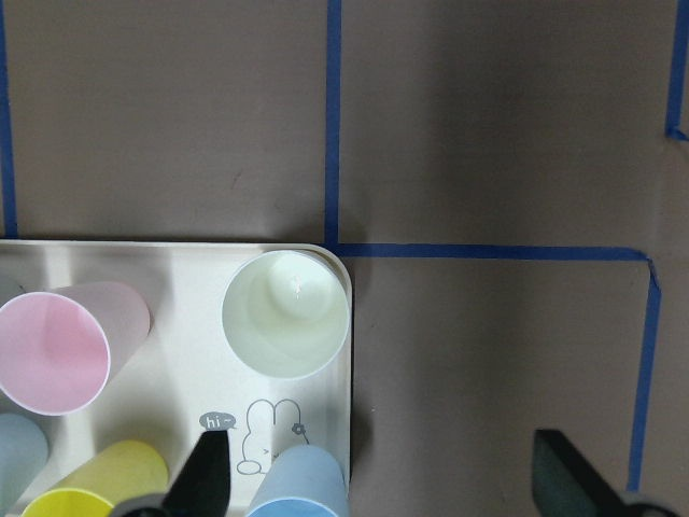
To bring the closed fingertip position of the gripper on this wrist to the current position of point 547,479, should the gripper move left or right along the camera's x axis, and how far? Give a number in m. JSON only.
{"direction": "right", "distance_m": 0.042}

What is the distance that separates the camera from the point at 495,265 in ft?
1.204

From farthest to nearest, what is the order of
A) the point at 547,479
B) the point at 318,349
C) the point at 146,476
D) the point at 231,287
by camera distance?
the point at 146,476 > the point at 318,349 > the point at 231,287 > the point at 547,479

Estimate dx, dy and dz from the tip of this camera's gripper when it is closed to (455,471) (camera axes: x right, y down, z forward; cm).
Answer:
(7.3, 10.8, 23.2)

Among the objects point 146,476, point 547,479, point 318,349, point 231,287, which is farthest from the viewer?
point 146,476

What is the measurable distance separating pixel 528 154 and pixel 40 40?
353 millimetres

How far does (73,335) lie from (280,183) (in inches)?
7.24

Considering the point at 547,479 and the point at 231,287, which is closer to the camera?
the point at 547,479

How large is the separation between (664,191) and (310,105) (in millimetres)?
260

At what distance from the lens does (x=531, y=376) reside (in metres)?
0.380

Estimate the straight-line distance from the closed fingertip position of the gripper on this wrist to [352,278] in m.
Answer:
0.216

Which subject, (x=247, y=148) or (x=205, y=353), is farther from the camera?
(x=205, y=353)

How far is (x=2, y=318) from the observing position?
294 millimetres

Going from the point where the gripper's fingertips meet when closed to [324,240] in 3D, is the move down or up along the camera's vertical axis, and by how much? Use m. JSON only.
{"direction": "up", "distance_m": 0.072}

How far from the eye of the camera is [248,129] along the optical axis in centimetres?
35.6

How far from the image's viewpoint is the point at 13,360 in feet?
1.014

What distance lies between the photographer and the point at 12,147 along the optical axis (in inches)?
14.19

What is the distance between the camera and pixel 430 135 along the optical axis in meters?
0.354

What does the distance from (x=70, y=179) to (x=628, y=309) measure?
42.1 centimetres

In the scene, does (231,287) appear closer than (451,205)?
Yes

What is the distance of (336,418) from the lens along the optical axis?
0.387 m

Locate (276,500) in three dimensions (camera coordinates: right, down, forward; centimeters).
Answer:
(-4.4, 14.8, 30.8)

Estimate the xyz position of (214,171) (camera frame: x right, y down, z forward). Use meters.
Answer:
(-0.096, -0.064, 0.361)

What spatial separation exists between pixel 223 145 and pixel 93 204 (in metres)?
0.106

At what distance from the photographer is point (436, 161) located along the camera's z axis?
14.03 inches

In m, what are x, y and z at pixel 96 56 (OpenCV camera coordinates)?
(-0.176, -0.143, 0.350)

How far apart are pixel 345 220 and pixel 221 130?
10.9 cm
